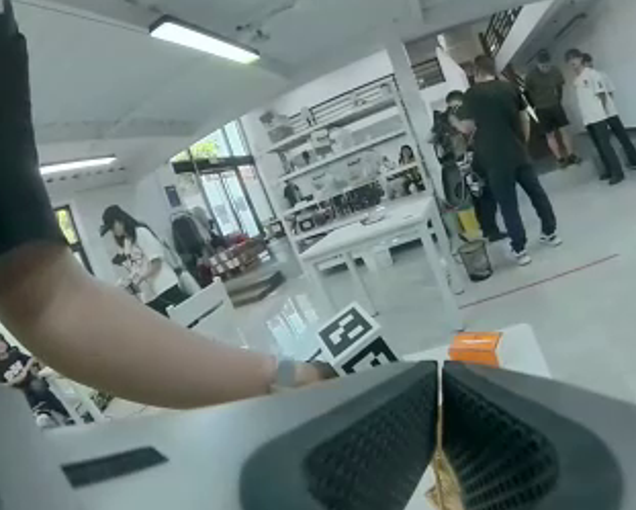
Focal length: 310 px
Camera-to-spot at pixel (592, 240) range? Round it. It's roughly 168 centimeters from the lens.
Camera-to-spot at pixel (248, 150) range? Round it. It's roughly 506 centimeters from the lens.
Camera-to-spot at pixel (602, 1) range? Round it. It's roughly 219 centimeters from the lens.
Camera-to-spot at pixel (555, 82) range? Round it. It's roughly 267 centimeters from the lens.
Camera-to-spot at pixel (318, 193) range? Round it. It's roughly 384 centimeters from the lens.
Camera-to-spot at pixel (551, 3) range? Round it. It's roughly 251 centimeters from the lens.
